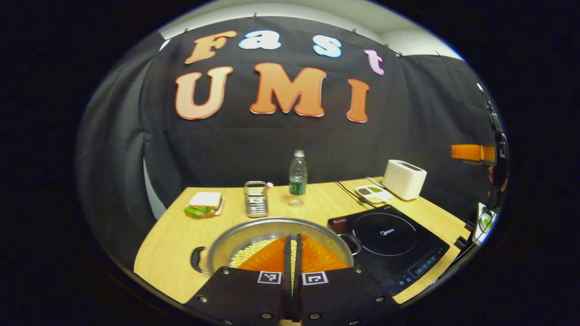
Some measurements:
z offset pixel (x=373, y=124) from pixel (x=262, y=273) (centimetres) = 69.2
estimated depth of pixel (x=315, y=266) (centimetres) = 8.4
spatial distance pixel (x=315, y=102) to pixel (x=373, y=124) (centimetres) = 41.5
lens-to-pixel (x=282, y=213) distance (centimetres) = 46.9
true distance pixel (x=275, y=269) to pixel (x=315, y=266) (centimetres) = 3.1
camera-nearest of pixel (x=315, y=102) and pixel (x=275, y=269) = pixel (x=275, y=269)
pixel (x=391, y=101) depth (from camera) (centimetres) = 72.1
